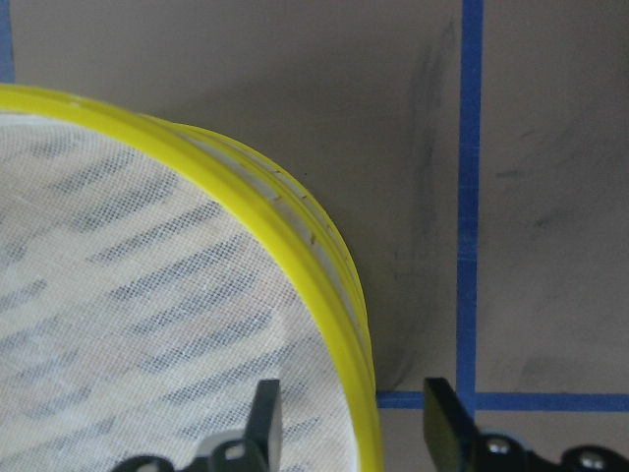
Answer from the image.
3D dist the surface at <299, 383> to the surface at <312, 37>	0.163 meters.
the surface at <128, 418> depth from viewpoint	0.162 meters.
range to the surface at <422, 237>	0.233 meters.
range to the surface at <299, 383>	0.155 meters.
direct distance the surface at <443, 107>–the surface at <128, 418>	0.192 meters.
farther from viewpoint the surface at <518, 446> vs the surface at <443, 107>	The surface at <443, 107>.
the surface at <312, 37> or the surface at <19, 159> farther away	The surface at <312, 37>.
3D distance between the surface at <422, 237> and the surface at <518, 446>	0.135 meters.
